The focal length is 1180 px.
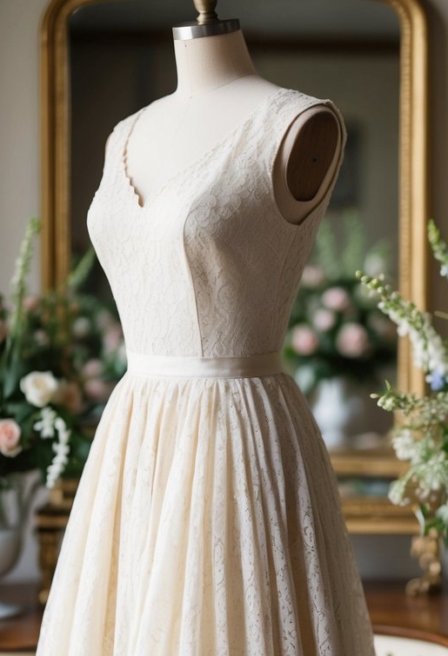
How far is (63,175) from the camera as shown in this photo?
298 centimetres

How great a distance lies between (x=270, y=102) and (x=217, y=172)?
0.47 feet

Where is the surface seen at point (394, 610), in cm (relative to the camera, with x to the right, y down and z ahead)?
(39, 65, 268)

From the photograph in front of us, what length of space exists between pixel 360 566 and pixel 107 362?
837 millimetres

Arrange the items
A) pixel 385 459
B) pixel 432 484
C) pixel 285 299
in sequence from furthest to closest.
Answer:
pixel 385 459 > pixel 432 484 > pixel 285 299

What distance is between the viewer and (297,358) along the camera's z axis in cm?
296

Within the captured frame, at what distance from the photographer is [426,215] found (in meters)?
2.91

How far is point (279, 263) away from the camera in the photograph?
170 centimetres

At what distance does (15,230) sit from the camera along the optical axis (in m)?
3.06

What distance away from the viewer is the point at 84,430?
2.93 metres

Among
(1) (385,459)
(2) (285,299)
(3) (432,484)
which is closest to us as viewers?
(2) (285,299)

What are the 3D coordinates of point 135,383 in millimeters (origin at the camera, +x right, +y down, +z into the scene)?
(-129, 81, 1729)

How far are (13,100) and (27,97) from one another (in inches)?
1.5

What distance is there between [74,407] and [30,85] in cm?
87

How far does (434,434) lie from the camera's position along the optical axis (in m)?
2.30

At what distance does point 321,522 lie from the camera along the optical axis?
1689mm

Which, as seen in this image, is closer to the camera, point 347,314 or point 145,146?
point 145,146

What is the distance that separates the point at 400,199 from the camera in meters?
2.94

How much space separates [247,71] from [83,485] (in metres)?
0.67

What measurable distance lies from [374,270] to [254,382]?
132 centimetres

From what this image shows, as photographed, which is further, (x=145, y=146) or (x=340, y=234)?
(x=340, y=234)

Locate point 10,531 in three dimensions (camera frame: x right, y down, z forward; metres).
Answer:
(-0.48, 0.46, 2.67)

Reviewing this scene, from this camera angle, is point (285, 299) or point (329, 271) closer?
point (285, 299)
